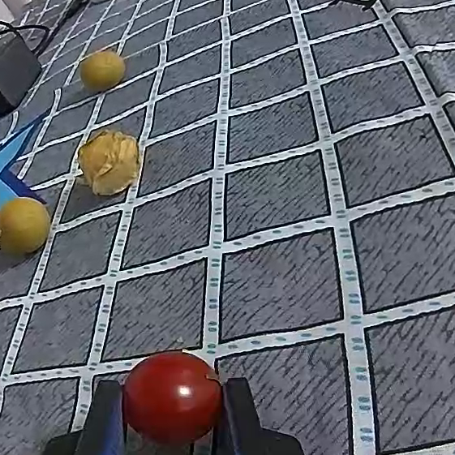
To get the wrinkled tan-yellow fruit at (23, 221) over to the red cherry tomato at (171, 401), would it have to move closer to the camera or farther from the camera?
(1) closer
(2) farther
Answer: 1
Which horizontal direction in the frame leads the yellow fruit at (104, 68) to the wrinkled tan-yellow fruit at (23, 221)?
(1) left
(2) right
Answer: 1
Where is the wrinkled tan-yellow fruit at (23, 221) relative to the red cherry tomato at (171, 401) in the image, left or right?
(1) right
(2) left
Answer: 2
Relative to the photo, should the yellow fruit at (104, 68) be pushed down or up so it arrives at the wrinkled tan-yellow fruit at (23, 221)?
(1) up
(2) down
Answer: 2
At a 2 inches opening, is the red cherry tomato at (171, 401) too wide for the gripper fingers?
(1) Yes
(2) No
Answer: 2
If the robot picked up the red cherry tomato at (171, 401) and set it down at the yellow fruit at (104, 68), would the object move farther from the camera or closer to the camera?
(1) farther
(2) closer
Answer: 1
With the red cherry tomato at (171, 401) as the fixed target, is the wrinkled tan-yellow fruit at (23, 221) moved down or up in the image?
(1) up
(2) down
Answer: 2
